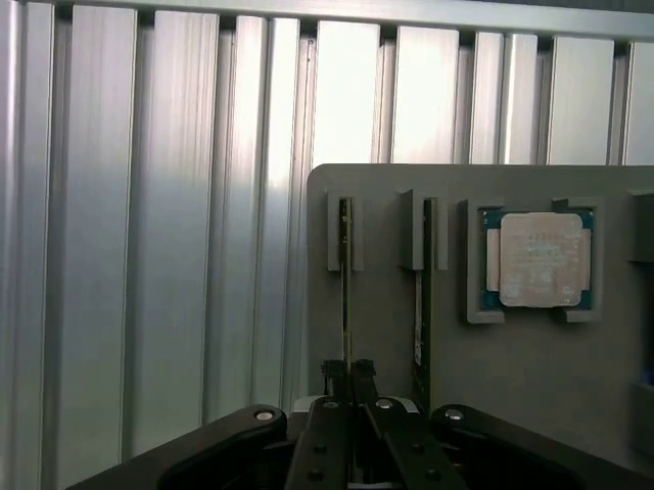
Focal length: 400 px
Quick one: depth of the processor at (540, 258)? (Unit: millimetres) That's 182mm.
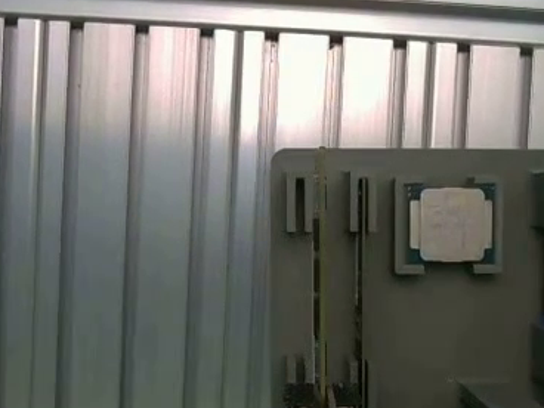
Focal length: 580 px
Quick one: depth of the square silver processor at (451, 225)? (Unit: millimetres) That's 339mm.
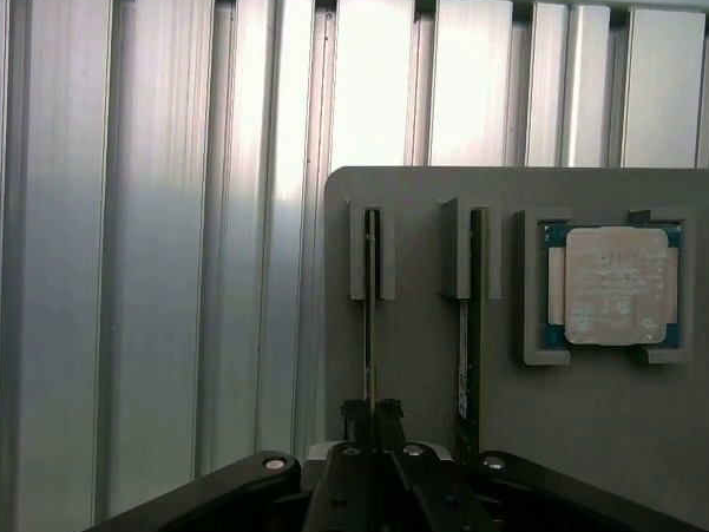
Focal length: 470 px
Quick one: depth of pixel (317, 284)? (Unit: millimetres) That's 186mm.
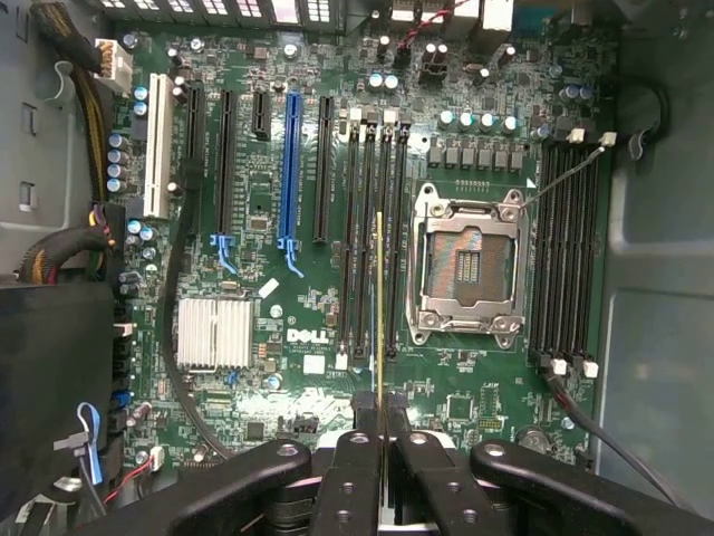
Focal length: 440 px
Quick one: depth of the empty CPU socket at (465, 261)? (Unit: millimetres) That's 281mm.
